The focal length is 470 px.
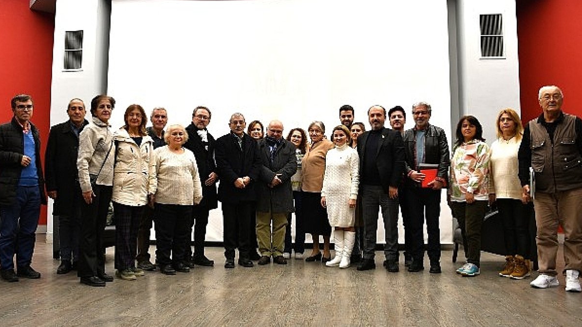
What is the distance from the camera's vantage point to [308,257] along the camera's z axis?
4.71 metres

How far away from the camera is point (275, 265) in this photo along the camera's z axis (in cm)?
419

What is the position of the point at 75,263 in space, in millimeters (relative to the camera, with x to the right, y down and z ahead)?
(-1752, 817, 3786)

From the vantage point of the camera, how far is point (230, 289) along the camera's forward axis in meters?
2.99

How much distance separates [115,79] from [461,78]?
4.85m

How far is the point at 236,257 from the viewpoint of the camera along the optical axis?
197 inches

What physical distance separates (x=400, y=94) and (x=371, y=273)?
3.22 m

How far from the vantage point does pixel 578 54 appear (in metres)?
6.15

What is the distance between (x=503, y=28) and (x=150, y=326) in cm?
594

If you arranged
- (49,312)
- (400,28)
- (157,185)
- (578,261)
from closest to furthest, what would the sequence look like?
(49,312), (578,261), (157,185), (400,28)

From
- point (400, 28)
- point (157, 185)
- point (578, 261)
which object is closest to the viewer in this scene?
point (578, 261)

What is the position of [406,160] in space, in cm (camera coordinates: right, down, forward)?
(97, -3, 398)

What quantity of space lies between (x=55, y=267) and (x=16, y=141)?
1.24 m

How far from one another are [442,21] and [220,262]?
430 cm

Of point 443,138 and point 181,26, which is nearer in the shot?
point 443,138

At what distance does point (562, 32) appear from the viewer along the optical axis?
252 inches

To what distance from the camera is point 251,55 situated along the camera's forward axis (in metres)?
6.64

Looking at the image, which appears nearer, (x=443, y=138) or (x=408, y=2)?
(x=443, y=138)

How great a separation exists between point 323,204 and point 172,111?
10.8 feet

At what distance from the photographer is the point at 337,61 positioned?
21.1 feet

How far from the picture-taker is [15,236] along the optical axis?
341 cm

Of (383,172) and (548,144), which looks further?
(383,172)

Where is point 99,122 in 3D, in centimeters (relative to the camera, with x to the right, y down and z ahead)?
(-131, -28, 319)
